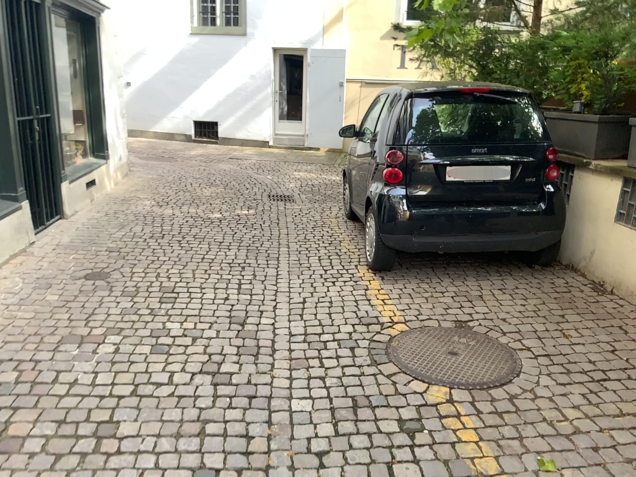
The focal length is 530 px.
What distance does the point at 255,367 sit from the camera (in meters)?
2.88

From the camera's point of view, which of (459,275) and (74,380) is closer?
(74,380)

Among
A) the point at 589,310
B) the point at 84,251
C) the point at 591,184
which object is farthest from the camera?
the point at 84,251

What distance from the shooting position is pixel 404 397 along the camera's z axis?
2609 millimetres

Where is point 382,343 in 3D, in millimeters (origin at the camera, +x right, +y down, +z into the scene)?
(422, 628, 3184)

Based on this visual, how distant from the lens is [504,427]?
7.75 ft

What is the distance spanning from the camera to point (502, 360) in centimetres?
294

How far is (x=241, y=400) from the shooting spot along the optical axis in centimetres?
256

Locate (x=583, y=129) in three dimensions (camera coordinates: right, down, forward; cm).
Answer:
(222, -90, 433)

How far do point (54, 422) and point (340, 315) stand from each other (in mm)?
1855

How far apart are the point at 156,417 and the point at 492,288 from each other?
267cm

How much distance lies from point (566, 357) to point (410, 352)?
2.83 ft

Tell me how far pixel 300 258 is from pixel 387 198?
105 cm

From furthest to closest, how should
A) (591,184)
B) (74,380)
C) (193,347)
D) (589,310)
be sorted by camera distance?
(591,184) → (589,310) → (193,347) → (74,380)

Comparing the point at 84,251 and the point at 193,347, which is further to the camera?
the point at 84,251

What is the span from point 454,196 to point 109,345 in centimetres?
273

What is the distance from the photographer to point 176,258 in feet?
15.1

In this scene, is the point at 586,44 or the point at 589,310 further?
the point at 586,44

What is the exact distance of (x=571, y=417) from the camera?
7.95ft

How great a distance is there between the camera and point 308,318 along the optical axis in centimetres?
354

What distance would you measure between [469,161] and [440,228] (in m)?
0.56

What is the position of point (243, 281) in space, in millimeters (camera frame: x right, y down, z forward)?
(-550, 333, 4188)

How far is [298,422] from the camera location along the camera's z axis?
2408 millimetres
